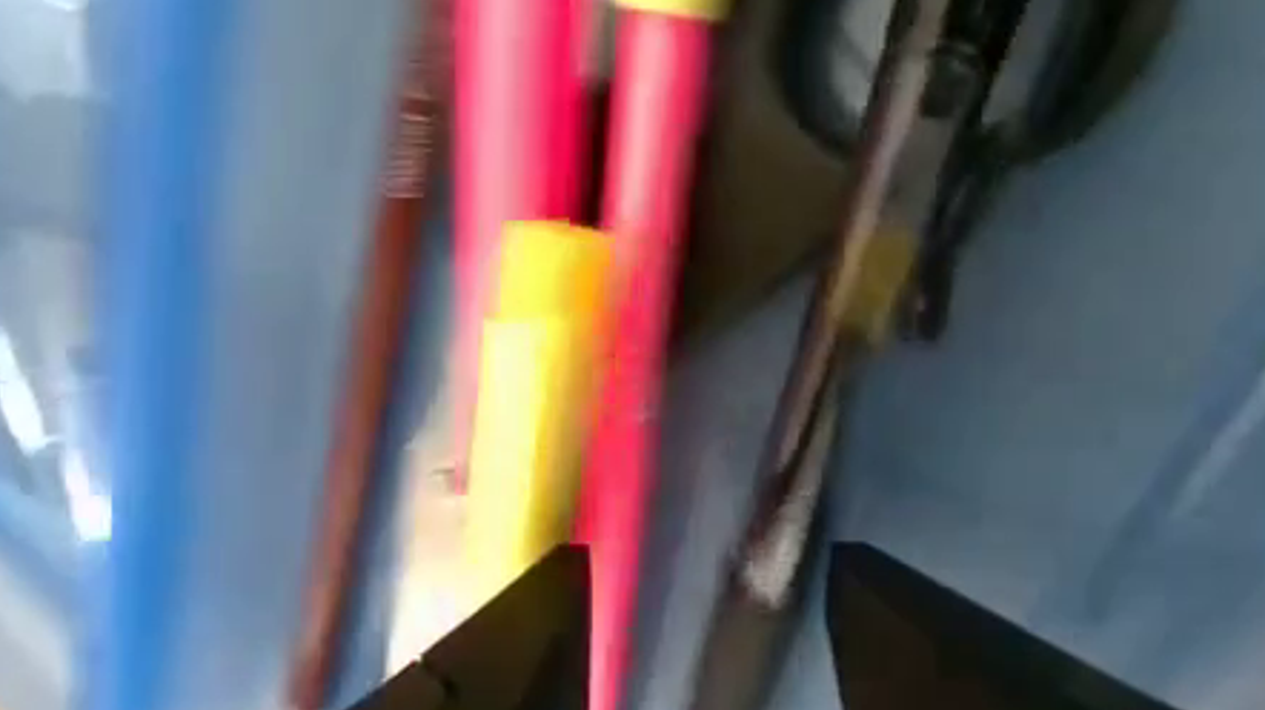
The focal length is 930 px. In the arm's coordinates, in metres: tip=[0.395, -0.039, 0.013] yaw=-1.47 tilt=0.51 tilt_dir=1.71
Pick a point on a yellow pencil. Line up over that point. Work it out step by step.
Yellow pencil: pixel (530, 387)
Where the gripper would land: (738, 546)
Gap right in the image ≈ -0.015 m
Gap up in the image ≈ 0.025 m
Image right, in the arm's axes = (cos(yaw), sin(yaw)) = (cos(-1.47), sin(-1.47)) = (0.101, -0.995)
Image up, in the arm's axes = (-sin(yaw), cos(yaw)) = (0.995, 0.101)
Move = gap right × image right + gap up × image up = -0.015 × (0.101, -0.995) + 0.025 × (0.995, 0.101) = (0.023, 0.017) m
Goal = tip + move = (0.395, -0.039) + (0.023, 0.017) = (0.418, -0.022) m
Length of the move = √(0.023² + 0.017²) = 0.029 m
Lined up to begin with (within 0.02 m)? 0.029 ≥ 0.02, so no
